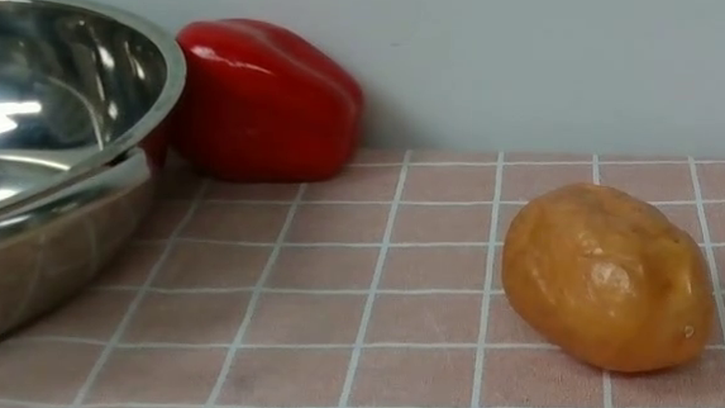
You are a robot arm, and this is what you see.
> Please identify which of pixel (x=712, y=267) and pixel (x=357, y=60) is nearest the camera.
pixel (x=712, y=267)
> depth from camera for pixel (x=166, y=387)
(Unit: cm) Round it.
42 centimeters
> distance from camera to pixel (x=562, y=281)? (Unit: cm) Round it.
40 centimeters
